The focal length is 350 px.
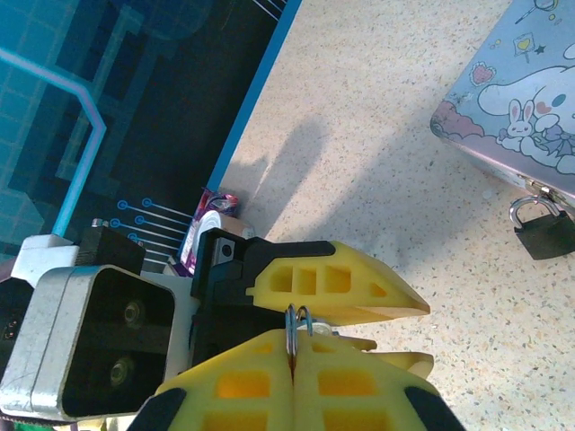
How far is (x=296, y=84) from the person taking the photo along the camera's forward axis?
56.0cm

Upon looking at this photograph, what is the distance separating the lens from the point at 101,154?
599 mm

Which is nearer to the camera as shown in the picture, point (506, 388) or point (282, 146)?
point (506, 388)

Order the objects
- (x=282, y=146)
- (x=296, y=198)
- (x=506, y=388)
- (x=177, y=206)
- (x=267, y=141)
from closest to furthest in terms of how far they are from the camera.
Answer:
(x=506, y=388), (x=296, y=198), (x=282, y=146), (x=267, y=141), (x=177, y=206)

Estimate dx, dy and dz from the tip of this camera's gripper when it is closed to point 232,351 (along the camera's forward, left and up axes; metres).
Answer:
(-0.015, 0.014, 0.005)

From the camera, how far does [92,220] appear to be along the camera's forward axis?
0.620 m

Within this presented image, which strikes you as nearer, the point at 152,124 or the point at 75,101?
the point at 75,101

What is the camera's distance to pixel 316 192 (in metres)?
0.450

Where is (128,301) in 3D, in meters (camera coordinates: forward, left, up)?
(0.116, 0.053, -0.027)

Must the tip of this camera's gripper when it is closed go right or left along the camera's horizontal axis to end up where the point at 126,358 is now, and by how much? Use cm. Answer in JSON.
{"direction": "left", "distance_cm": 5.4}

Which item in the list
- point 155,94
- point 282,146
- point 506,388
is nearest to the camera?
point 506,388

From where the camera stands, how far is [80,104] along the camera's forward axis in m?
0.559

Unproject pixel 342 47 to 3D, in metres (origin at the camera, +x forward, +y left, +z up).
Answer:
(0.498, -0.077, 0.245)

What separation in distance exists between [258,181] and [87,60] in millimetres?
329

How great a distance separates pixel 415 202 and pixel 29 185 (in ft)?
1.902

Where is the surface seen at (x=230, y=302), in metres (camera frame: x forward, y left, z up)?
(0.148, 0.025, -0.035)

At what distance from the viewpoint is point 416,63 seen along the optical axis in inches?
15.32

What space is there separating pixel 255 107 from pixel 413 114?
34.3 centimetres

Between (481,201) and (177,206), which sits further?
(177,206)

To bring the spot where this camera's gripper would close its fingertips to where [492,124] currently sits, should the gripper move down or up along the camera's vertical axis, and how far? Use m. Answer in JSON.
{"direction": "up", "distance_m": 0.097}

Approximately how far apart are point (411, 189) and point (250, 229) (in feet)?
0.831

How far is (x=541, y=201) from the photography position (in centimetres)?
22.6

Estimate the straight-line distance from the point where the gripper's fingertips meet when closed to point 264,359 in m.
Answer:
0.021

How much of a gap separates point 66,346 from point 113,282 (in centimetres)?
2.2

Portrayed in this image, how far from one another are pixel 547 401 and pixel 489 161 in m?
0.161

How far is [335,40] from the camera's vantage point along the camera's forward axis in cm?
51.6

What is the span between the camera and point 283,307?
0.448ft
